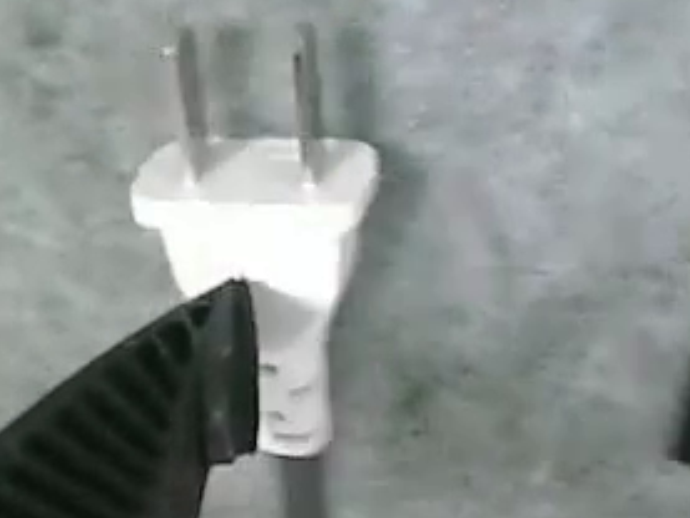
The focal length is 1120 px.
[INFO] range the white two-prong plug at <255, 217> to point <574, 63>: 4 cm
[INFO] distance from camera to the white two-prong plug at <255, 217>: 11 cm
[INFO] measured depth of point <623, 160>: 12 cm
[INFO] point <95, 456> distance from lens: 10 cm
[INFO] camera-to-point <541, 230> distance: 13 cm
[INFO] point <452, 73> depth: 12 cm
